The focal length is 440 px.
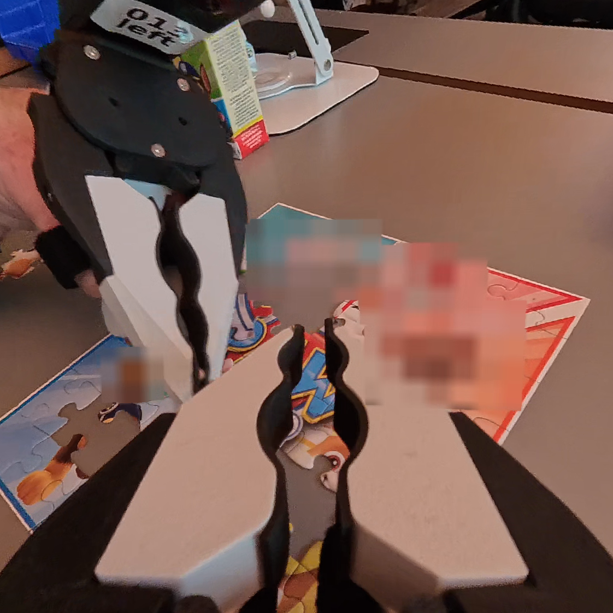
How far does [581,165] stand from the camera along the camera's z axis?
1.090 ft

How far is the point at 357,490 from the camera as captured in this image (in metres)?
0.072

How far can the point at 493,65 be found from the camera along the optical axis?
49.0 centimetres

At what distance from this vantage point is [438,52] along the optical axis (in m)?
0.545

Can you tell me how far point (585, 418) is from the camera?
187 mm

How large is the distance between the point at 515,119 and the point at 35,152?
0.368 metres

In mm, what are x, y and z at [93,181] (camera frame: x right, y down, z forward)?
(-84, -46, 184)

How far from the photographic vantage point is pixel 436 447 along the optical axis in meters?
0.083

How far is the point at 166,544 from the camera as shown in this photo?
63 mm

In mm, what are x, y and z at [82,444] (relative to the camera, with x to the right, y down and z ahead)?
(-119, 76, 226)

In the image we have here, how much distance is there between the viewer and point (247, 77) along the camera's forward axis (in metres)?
0.415

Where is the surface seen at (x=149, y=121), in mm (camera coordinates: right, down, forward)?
(-68, -76, 207)

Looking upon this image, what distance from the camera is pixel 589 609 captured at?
53 millimetres
